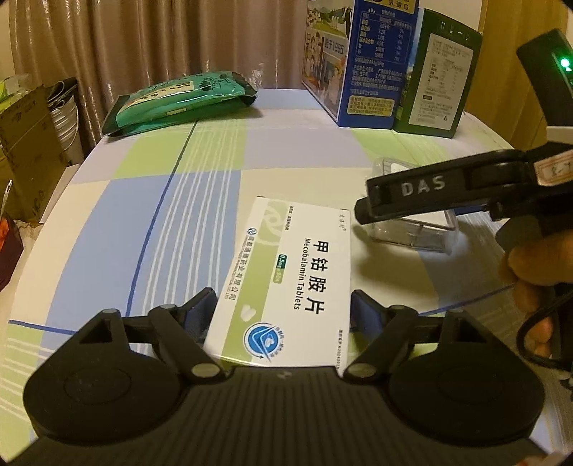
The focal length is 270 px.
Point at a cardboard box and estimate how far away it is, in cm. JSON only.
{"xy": [357, 42], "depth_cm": 26.2}
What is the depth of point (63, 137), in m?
0.807
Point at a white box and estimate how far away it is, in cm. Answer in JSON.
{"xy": [283, 306], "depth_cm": 12.6}
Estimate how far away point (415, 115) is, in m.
0.340
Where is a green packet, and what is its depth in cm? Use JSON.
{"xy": [201, 96], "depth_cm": 31.4}
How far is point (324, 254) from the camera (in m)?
0.152
